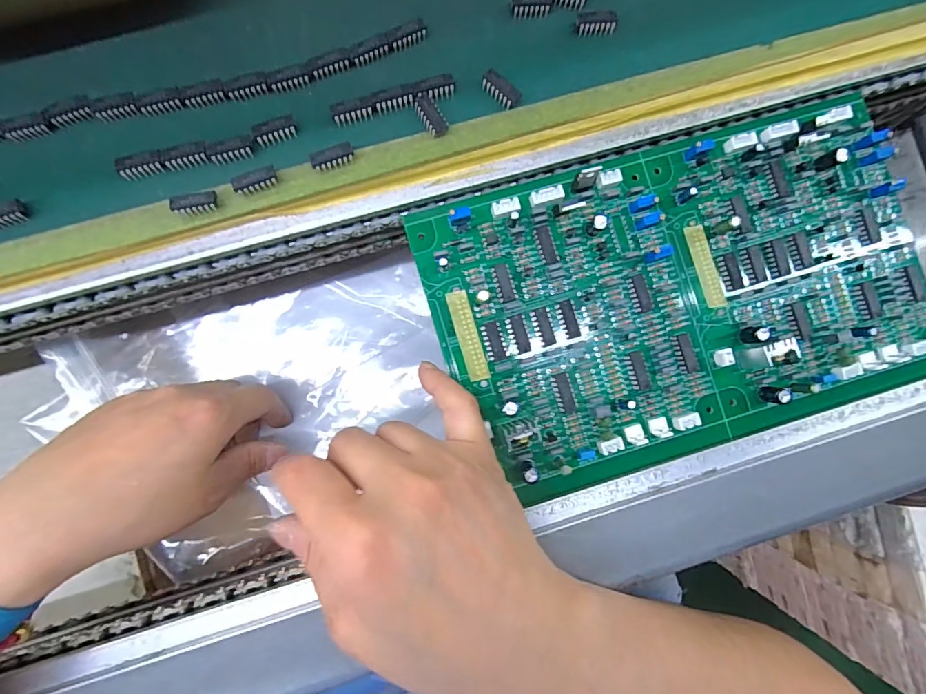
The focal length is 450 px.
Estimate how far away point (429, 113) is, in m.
0.202
